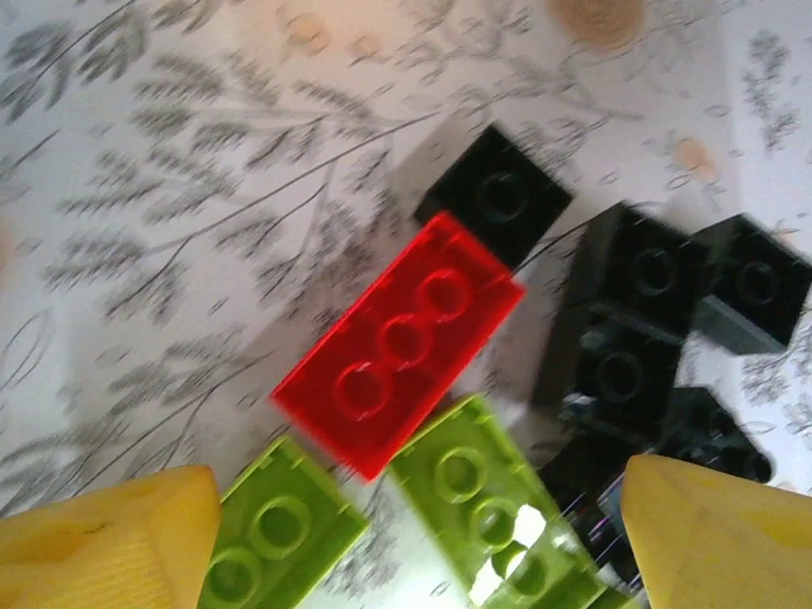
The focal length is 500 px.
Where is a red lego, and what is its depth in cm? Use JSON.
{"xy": [376, 374], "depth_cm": 12.2}
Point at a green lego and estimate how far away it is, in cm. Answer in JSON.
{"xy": [288, 525], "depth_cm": 12.1}
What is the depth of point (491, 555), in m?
0.129
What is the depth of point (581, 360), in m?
0.131
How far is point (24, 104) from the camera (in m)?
0.135
